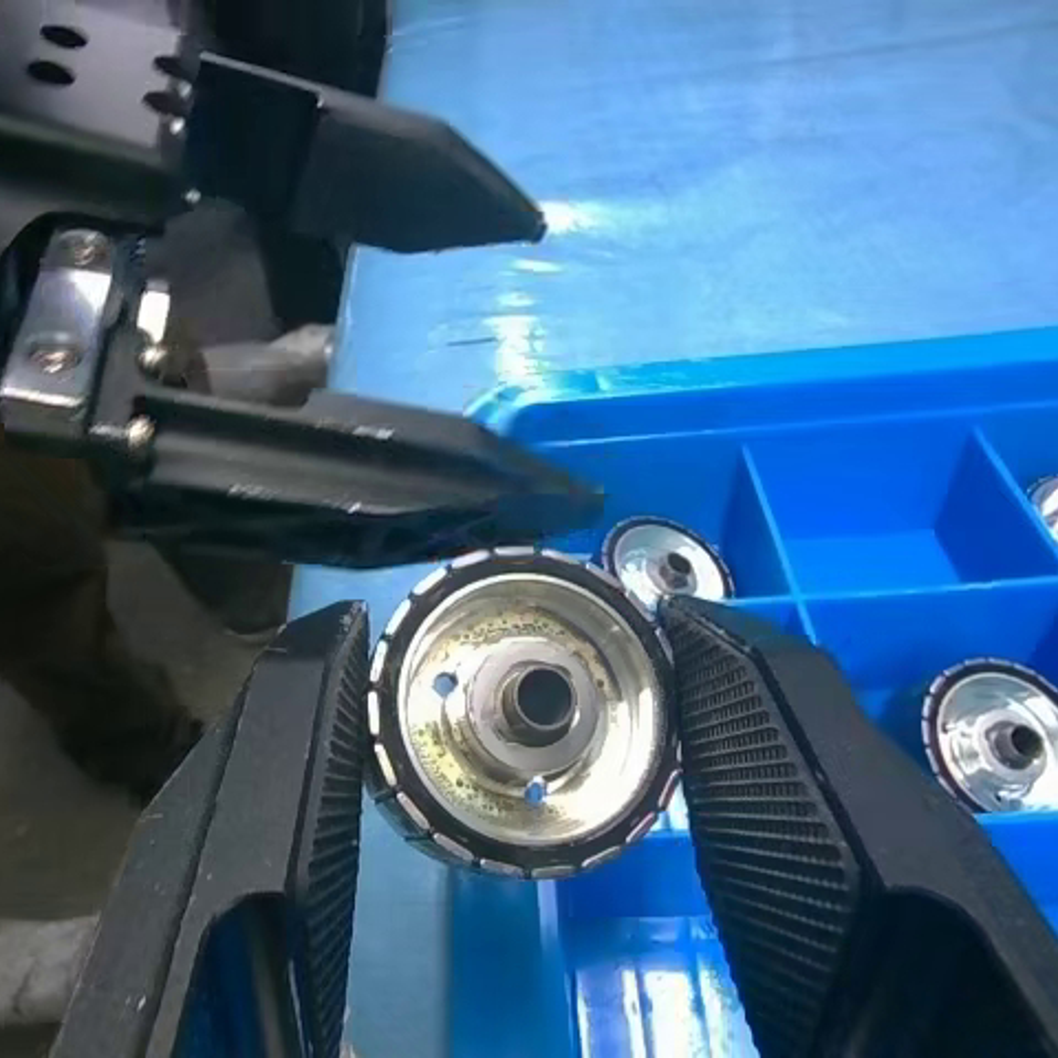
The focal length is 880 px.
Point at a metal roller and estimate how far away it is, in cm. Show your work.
Pixel: (523, 737)
Edges: (523, 549), (523, 876)
Size in the image = 876 - 549 = 327 px
Actual size: about 3.6 cm
Distance from the camera = focal length * actual size / size in the image = 880 * 3.6 / 327 = 9.7 cm
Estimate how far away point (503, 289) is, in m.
0.367
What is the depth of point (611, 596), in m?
0.101
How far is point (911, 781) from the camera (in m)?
0.066
